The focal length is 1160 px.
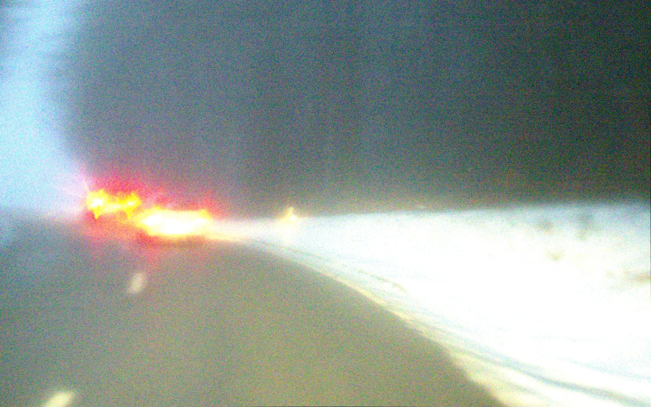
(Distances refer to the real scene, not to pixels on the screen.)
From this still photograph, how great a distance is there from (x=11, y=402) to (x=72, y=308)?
587 centimetres

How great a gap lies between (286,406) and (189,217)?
21.9 m

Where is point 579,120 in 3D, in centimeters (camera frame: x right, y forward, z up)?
(515, 2333, 157)

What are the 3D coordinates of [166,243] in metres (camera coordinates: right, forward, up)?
(-3.94, 29.14, -1.10)

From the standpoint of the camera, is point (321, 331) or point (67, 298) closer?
point (321, 331)

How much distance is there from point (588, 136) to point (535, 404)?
16.3m

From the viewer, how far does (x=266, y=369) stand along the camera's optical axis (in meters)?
9.32

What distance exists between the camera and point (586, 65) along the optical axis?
79.4ft

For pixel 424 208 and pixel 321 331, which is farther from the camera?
pixel 424 208

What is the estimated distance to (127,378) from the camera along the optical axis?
29.1 feet

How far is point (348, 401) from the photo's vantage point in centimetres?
802

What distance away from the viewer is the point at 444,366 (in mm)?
9518

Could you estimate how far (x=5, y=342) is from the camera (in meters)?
10.8

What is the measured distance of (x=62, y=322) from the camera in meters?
12.3

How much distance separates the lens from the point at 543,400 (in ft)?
26.1

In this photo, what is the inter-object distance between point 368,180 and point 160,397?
37.9 m

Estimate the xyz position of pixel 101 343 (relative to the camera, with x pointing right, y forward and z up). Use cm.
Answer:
(-204, 1071, -132)

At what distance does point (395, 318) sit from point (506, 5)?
14233 millimetres

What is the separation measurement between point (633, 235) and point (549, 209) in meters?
5.46

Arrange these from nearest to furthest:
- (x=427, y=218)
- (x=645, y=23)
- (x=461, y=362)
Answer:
(x=461, y=362), (x=645, y=23), (x=427, y=218)

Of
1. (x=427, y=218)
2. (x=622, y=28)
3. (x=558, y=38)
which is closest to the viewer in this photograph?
(x=622, y=28)

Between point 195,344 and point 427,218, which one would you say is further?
point 427,218

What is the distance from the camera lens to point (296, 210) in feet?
98.6
